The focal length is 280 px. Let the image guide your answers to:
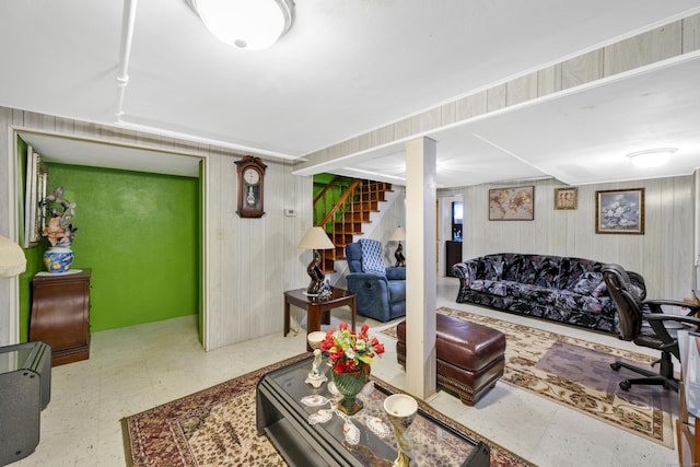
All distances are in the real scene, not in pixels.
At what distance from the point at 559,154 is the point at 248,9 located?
11.1 ft

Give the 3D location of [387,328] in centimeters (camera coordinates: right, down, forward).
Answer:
(51, 128, 377)

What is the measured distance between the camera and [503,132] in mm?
2332

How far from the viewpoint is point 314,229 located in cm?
340

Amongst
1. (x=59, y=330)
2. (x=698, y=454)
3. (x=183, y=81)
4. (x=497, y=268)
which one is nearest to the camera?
(x=698, y=454)

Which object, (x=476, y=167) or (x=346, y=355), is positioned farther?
(x=476, y=167)

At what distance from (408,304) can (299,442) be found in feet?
3.95

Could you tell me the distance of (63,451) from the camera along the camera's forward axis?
5.60 feet

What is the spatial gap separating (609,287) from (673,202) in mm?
3002

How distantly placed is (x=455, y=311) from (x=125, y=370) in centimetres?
428

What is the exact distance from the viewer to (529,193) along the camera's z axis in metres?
5.32

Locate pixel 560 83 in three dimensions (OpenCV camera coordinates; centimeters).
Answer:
(114, -81, 151)

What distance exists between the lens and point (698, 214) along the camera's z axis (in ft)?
11.8

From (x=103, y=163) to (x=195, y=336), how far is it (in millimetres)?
2332

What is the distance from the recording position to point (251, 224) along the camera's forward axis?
341 cm

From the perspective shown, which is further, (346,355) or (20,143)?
(20,143)

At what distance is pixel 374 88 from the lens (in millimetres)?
1795

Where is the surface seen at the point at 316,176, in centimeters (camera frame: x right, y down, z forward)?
(-63, -107, 527)

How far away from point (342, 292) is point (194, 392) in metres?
1.78

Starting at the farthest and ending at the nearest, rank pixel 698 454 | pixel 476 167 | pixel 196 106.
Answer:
pixel 476 167 → pixel 196 106 → pixel 698 454

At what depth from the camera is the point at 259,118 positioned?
91.3 inches

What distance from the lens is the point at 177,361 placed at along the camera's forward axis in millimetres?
2852
